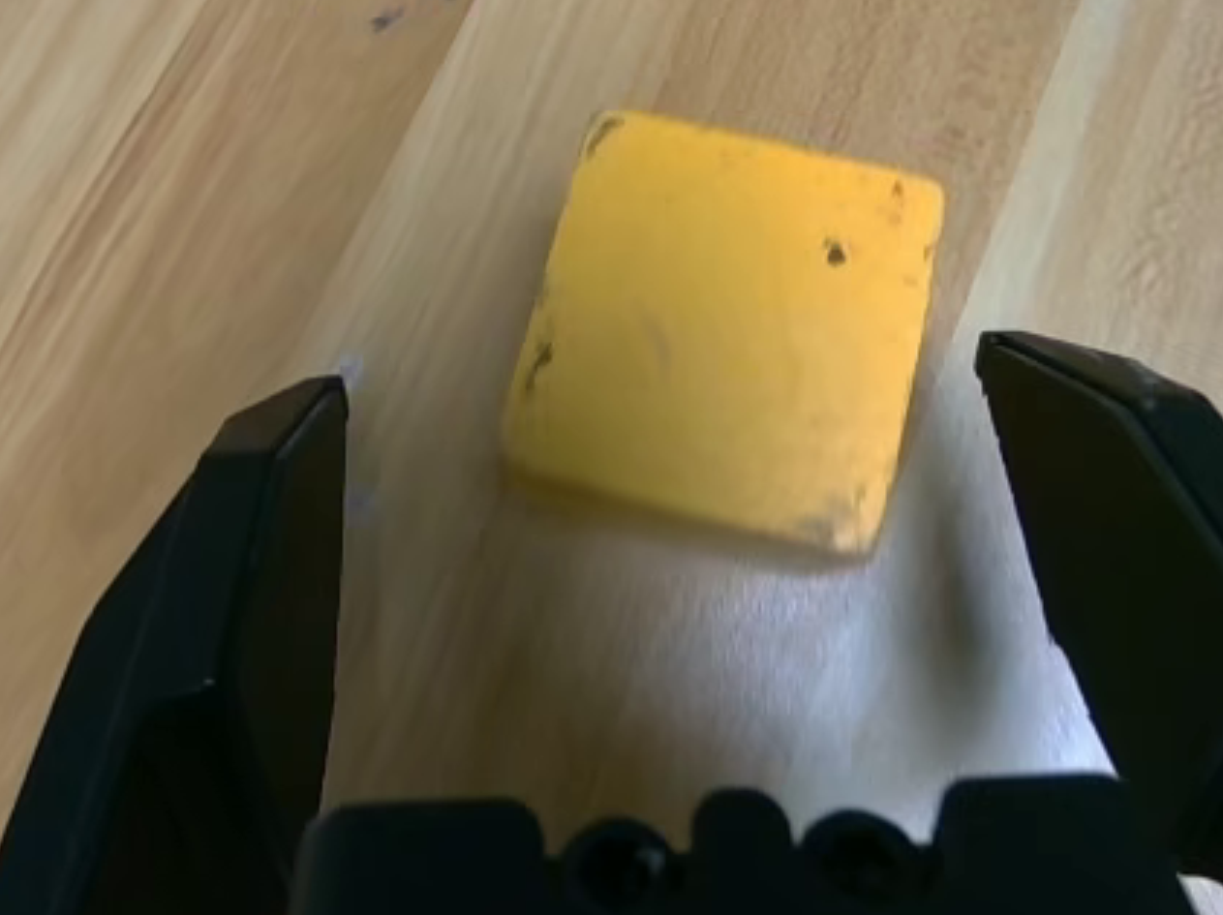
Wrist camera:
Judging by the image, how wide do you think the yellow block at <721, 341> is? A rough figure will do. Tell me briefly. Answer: Roughly 4 cm.
